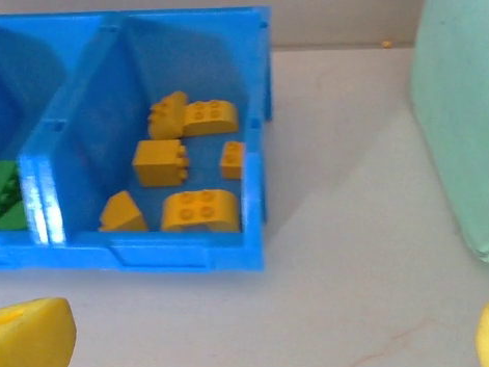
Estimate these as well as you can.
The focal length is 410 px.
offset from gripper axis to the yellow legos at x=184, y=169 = 8.6 centimetres to the left and 9.8 centimetres down
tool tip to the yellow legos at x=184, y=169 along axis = 27.9 centimetres
